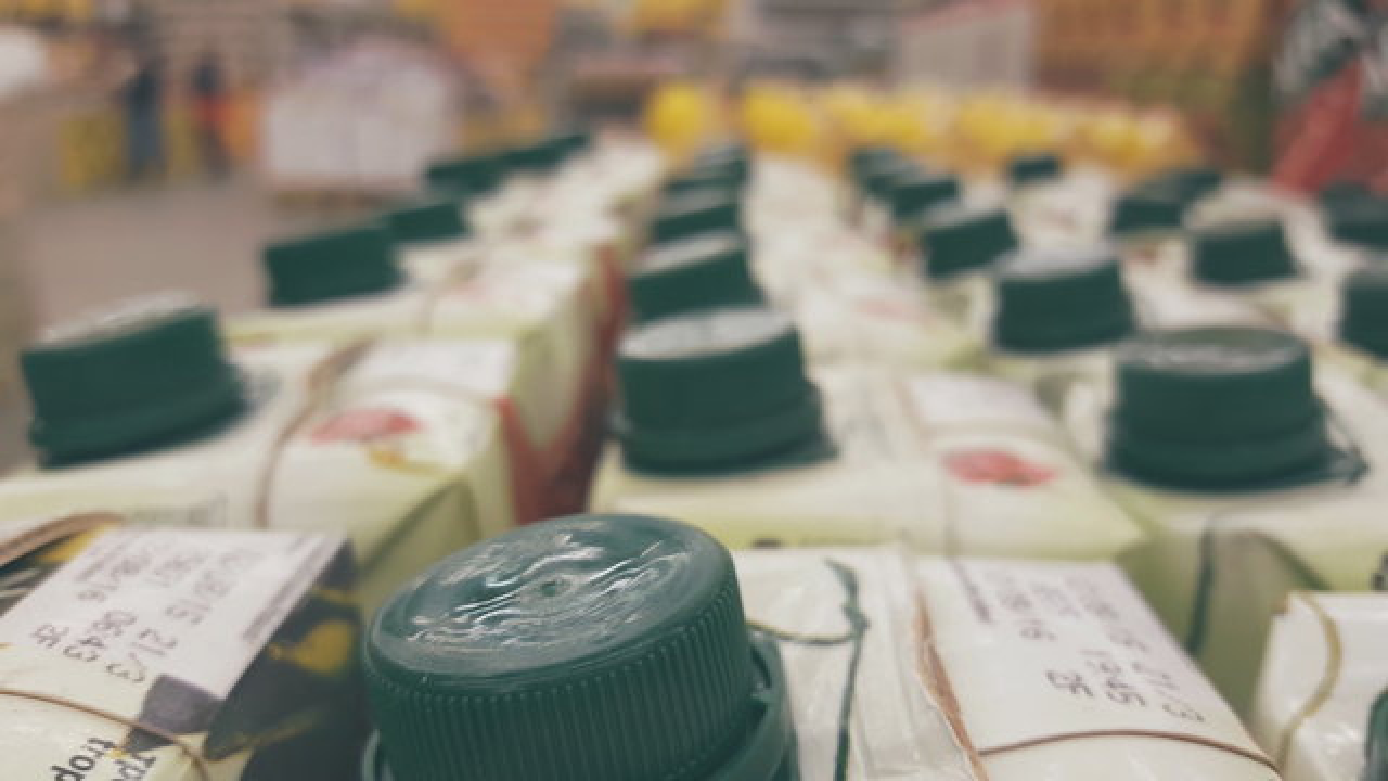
Give the true size of the green screw cap located at <129, 382> along its longest axis.
Answer: 1.3 in
Before I do anything, I need to know how wide the green plastic cap located at <1217, 408> is.
(a) 1.3 in
(b) 0.8 in
(c) 0.5 in
Answer: a
From where this photo was taken, how far away is the green plastic cap located at <1217, 408>?
(a) 10.2 in
(b) 5.0 in
(c) 20.9 in
Answer: a
What's the camera depth reading for the green screw cap located at <129, 382>?
(a) 7.4 in
(b) 15.7 in
(c) 10.8 in
Answer: c
